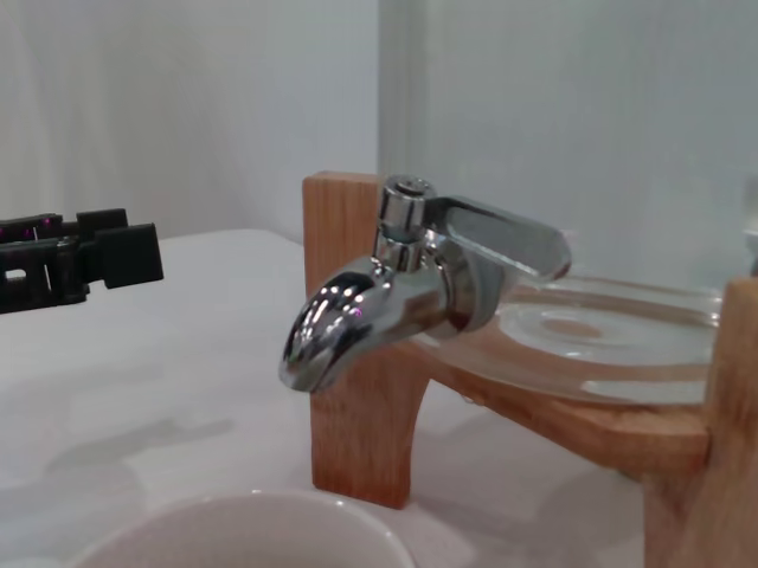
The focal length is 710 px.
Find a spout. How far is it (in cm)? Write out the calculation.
Pixel: (372, 307)
Endpoints: (282, 358), (435, 270)
Apparent size = sqrt((435 - 282)^2 + (358 - 270)^2) = 177 px
True size ≈ 4.8 cm
Distance = focal length * true size / apparent size = 710 * 4.8 / 177 = 19.3 cm
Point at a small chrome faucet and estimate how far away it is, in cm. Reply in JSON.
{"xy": [441, 269], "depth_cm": 20.0}
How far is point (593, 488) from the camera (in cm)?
34.8
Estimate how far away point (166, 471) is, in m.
0.35
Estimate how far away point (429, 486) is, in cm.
34.3
